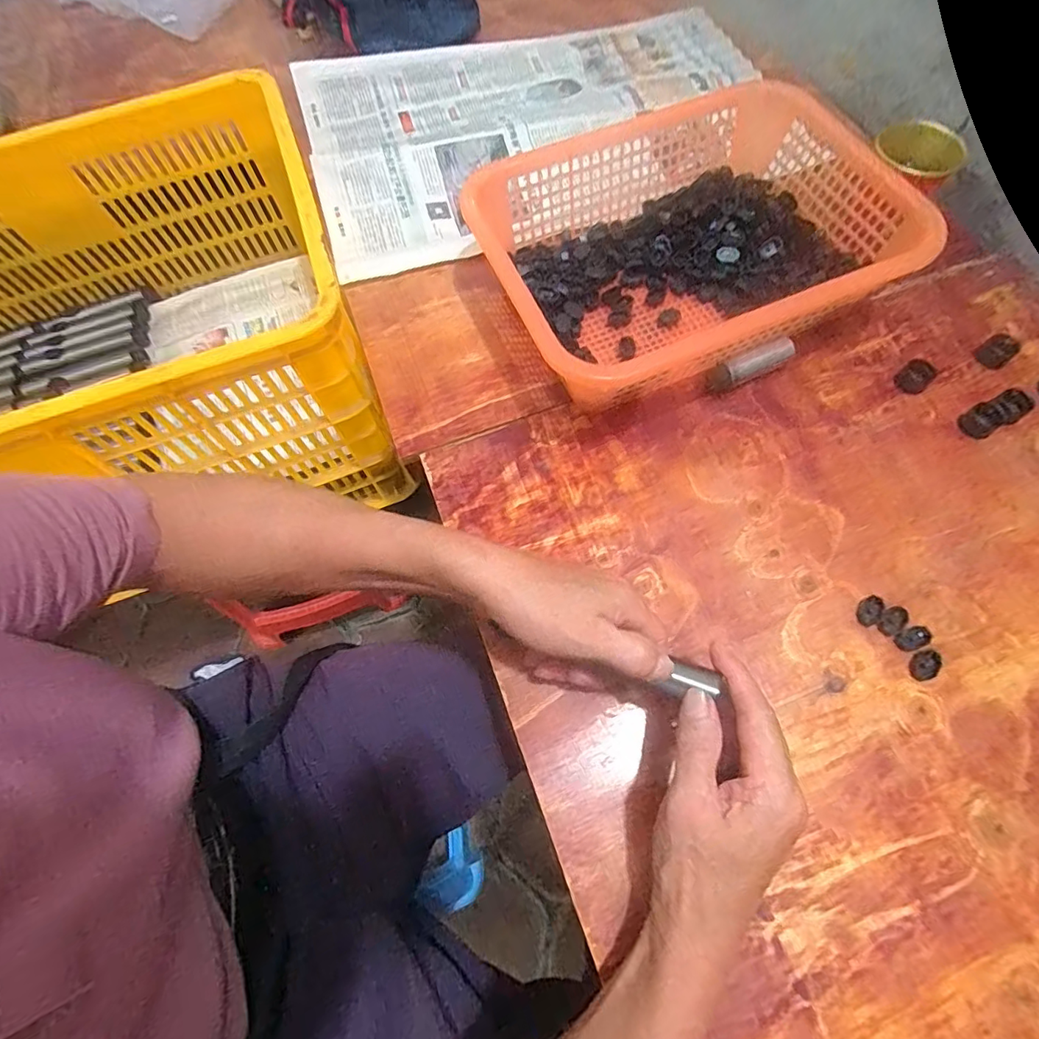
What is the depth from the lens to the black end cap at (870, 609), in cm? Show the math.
Edge pixels: (877, 596), (862, 626)
Actual size parallel to the image plane: about 2.4 cm
Apparent size = sqrt((877 - 862)^2 + (626 - 596)^2) = 34 px
Focal length: about 520 px
Depth = focal length * actual size / apparent size = 520 * 2.4 / 34 = 36.7 cm
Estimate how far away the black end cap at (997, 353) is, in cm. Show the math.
Edge pixels: (980, 365), (1013, 337)
Actual size parallel to the image plane: about 3.8 cm
Apparent size = sqrt((1013 - 980)^2 + (365 - 337)^2) = 43 px
Depth = focal length * actual size / apparent size = 520 * 3.8 / 43 = 46.0 cm
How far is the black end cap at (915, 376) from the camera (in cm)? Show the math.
Edge pixels: (900, 391), (930, 362)
Actual size parallel to the image plane: about 3.6 cm
Apparent size = sqrt((930 - 900)^2 + (391 - 362)^2) = 42 px
Depth = focal length * actual size / apparent size = 520 * 3.6 / 42 = 44.6 cm
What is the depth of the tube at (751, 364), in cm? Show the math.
Edge pixels: (707, 383), (795, 345)
Actual size parallel to the image plane: about 8.4 cm
Apparent size = sqrt((795 - 707)^2 + (383 - 345)^2) = 96 px
Depth = focal length * actual size / apparent size = 520 * 8.4 / 96 = 45.5 cm
